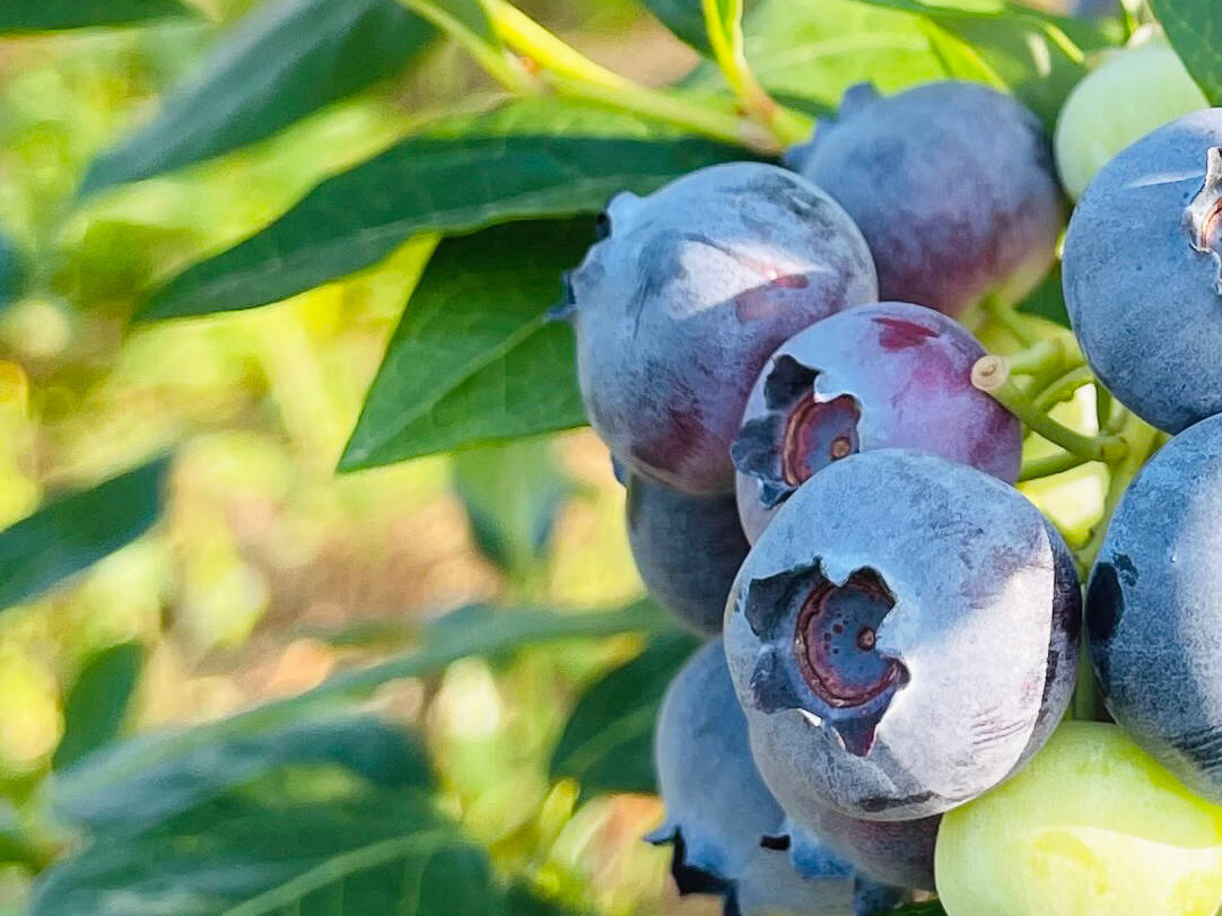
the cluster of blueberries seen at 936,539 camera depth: 11.0 cm.
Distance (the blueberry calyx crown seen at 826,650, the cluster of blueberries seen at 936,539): 0.7 cm.
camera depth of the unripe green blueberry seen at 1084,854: 11.5 cm.
